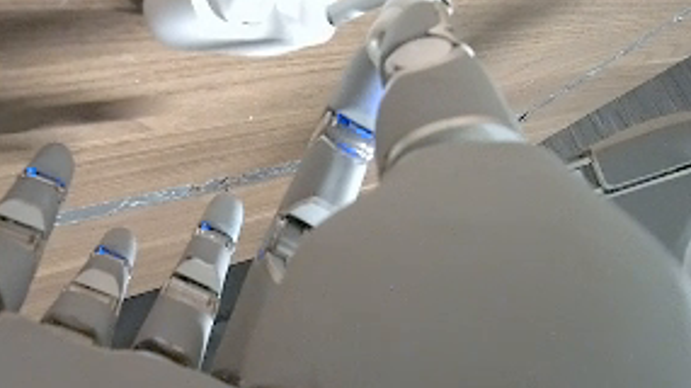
Judging from the image, how far is the point at [88, 115] from the point at [629, 137]? In cm, please.
25
Which object, the point at [629, 161] or the point at [306, 61], has more distance to the camera?
point at [629, 161]
How far back from the lens is the point at [629, 137]? In cm, please.
30
